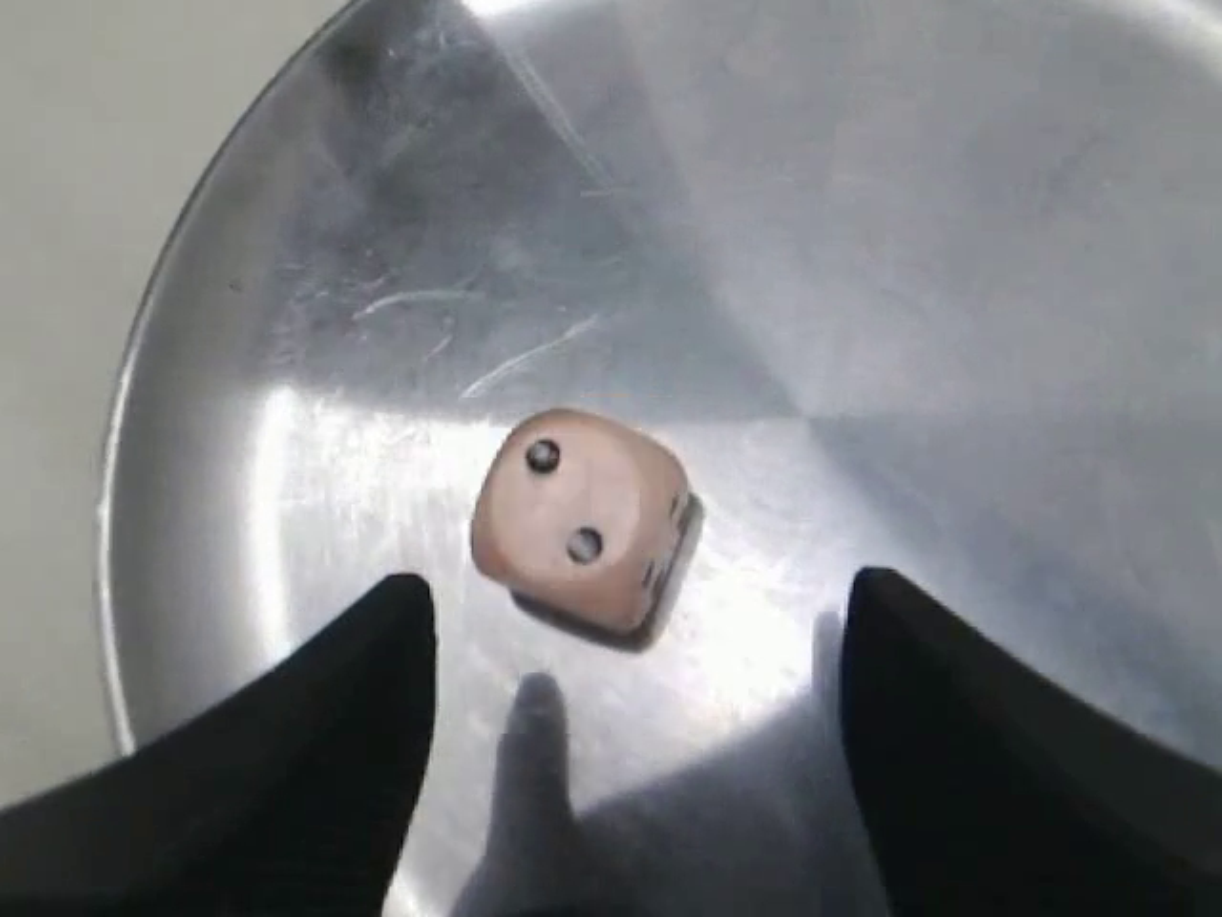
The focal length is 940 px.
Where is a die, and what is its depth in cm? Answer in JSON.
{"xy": [583, 505], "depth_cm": 14.6}
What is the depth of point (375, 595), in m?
0.107
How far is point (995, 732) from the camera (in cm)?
7.8
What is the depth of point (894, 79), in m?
0.194
